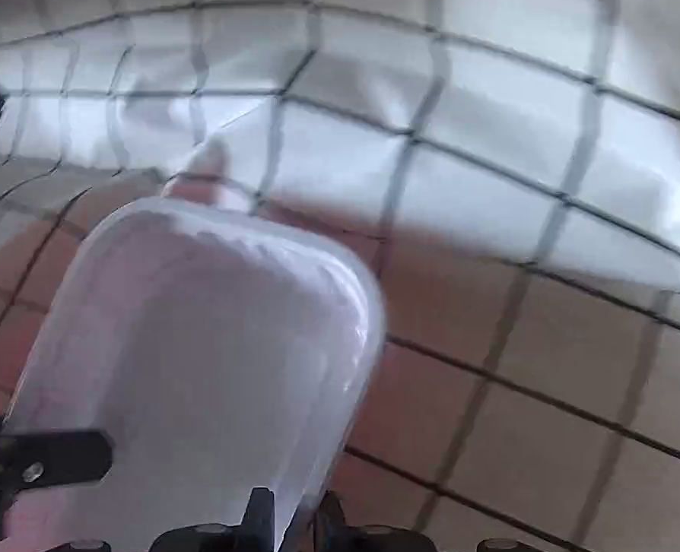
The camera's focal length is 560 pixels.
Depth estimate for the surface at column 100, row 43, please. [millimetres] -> About 204 millimetres from the camera.
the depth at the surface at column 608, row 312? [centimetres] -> Somewhere near 14.1 centimetres.
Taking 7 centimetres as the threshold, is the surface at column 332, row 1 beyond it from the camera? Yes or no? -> yes
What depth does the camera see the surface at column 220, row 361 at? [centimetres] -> 14.1 centimetres or so.
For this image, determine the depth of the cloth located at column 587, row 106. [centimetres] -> It's roughly 12.5 centimetres from the lens.
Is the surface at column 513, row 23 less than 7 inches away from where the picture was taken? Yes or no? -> yes
